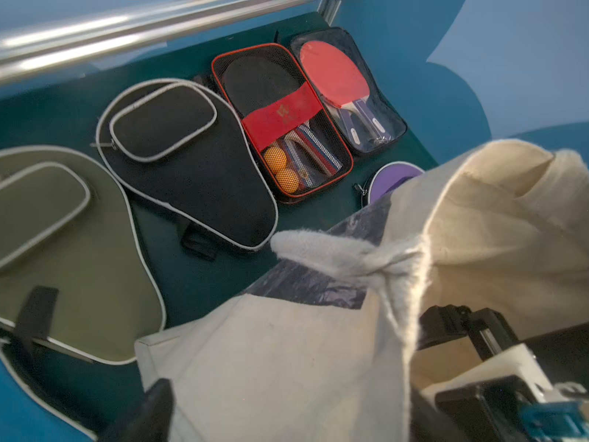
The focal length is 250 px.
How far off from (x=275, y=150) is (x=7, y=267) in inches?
13.71

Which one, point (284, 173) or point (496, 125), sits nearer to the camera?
point (284, 173)

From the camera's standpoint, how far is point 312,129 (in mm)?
446

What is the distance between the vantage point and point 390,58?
0.61 metres

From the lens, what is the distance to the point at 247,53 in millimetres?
445

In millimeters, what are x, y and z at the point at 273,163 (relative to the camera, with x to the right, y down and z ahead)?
(-35, -82, 388)

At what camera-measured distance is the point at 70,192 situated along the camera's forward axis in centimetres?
27.7

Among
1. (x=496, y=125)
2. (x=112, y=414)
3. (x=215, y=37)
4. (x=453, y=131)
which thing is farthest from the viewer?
(x=453, y=131)

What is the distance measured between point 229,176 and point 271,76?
215mm

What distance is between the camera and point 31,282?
242 mm

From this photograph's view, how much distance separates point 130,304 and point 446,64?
690mm

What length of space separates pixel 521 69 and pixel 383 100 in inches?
8.74

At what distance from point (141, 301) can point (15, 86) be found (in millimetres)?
306

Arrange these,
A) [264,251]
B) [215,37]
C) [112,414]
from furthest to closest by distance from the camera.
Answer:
1. [215,37]
2. [264,251]
3. [112,414]

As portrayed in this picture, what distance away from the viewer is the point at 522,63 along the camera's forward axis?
0.47m

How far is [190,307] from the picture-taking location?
0.30 meters

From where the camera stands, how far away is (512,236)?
7.41 inches

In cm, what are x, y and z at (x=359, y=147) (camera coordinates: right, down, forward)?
(11.9, -12.5, 47.6)

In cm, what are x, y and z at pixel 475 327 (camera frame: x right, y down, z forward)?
(12.7, 7.0, 18.1)

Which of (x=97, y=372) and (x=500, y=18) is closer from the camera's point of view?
(x=97, y=372)

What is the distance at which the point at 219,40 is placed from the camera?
45.2 centimetres

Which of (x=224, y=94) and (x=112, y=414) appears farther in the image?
(x=224, y=94)

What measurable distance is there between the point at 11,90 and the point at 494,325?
1.820 feet
